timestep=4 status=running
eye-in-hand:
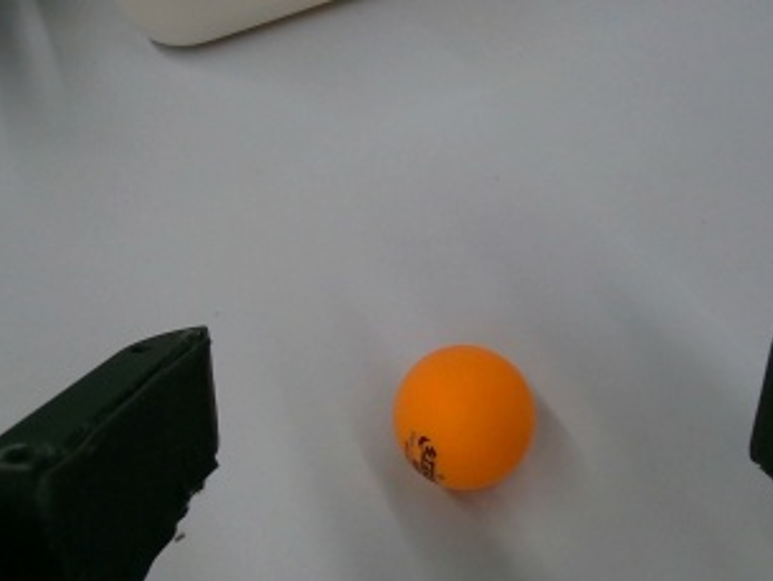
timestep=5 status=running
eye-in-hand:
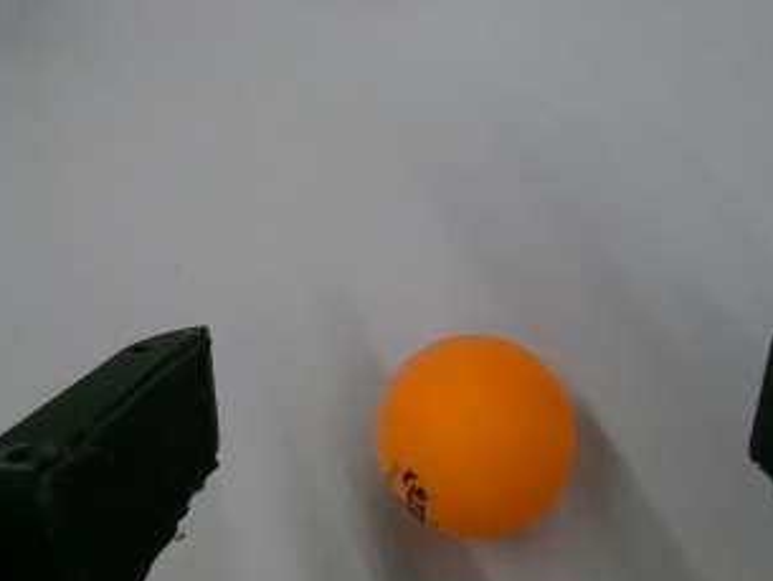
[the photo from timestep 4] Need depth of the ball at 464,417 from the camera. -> 14.3 centimeters
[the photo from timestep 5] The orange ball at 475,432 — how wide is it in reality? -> 3.9 centimeters
